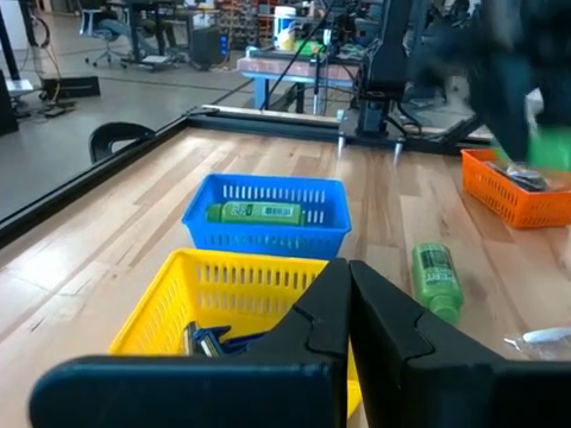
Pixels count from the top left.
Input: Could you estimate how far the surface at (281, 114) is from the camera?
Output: approx. 0.894 meters
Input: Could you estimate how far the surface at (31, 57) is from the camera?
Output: approx. 4.110 meters
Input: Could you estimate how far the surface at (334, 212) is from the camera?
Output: approx. 0.440 meters
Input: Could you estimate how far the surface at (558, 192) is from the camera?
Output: approx. 0.460 meters
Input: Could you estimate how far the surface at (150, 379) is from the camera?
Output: approx. 0.035 meters
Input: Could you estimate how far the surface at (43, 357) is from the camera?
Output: approx. 0.299 meters
